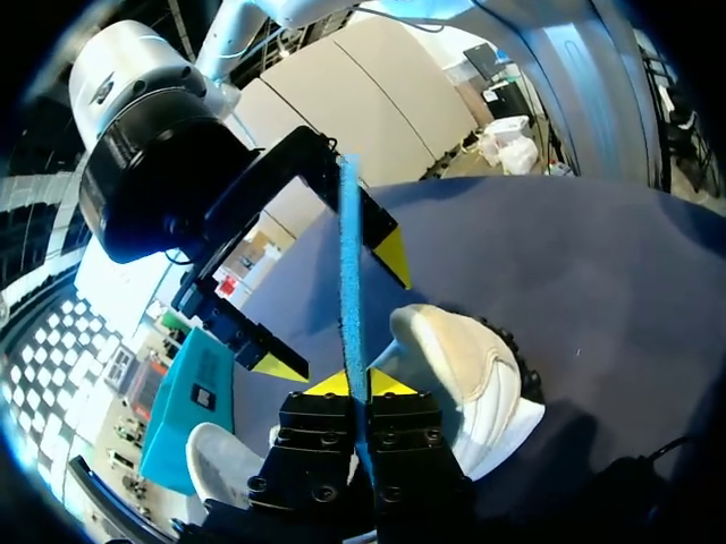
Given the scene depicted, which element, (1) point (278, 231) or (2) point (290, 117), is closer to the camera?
(2) point (290, 117)

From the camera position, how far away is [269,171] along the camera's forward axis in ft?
0.337

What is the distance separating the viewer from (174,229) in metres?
0.088

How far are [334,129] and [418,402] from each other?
2.220 m

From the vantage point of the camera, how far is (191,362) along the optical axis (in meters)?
0.412

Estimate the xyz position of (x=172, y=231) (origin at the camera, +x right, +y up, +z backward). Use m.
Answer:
(-0.091, 0.022, -0.088)

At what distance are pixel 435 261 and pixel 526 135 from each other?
2.079 metres

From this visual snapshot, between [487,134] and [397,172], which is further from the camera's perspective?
[397,172]

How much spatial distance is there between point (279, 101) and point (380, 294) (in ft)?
6.780

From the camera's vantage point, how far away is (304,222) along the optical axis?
2.111 metres

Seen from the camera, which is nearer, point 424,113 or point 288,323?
point 288,323

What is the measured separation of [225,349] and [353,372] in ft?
2.150

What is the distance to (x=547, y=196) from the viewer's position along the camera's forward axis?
0.716ft

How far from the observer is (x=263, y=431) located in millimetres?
293

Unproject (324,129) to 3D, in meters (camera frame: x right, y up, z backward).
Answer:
(-0.315, 1.289, -1.788)

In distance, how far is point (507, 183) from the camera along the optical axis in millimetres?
286

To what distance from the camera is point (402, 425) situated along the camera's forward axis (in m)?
0.063

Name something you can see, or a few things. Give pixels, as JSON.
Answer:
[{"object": "insole", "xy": [349, 273]}]
